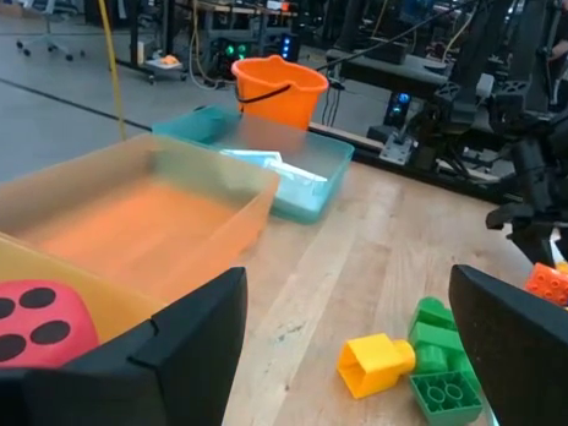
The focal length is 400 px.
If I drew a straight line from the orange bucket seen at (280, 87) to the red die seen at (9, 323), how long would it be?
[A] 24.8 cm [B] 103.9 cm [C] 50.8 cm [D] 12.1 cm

C

